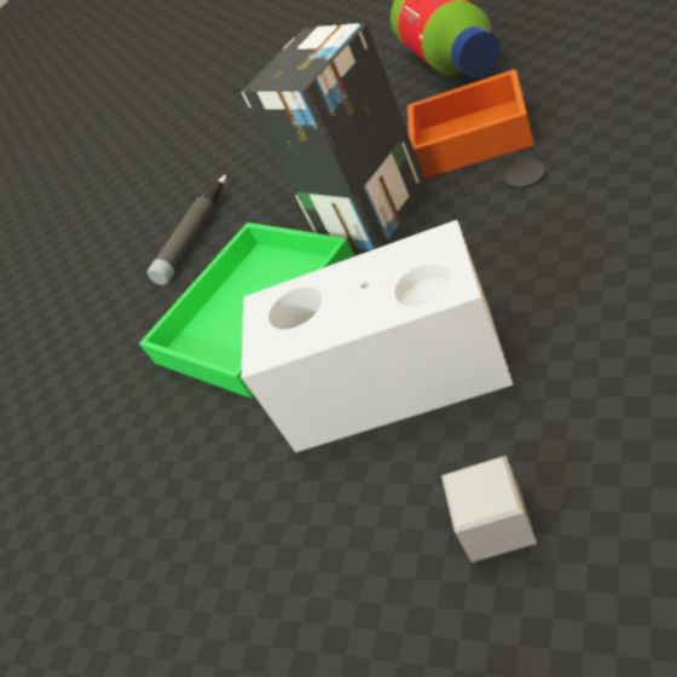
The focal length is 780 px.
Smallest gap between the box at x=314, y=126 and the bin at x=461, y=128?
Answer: ~0.6 cm.
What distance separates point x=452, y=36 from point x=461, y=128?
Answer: ~6.7 cm.
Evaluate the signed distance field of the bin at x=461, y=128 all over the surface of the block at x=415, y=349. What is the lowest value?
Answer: ~12.7 cm.
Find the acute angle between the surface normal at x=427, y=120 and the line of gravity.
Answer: ~89°.
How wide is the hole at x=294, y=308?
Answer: ~2.7 cm.
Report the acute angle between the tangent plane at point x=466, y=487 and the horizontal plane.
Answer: ~0°.
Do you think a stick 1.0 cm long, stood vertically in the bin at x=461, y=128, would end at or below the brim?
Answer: Yes.
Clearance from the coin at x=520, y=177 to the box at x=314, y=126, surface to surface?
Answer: ~4.8 cm.
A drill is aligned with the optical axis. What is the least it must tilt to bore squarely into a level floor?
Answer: ~49°.
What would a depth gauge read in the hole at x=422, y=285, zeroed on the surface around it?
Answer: ~0.8 cm.
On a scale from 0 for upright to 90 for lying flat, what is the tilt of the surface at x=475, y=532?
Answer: ~1°.
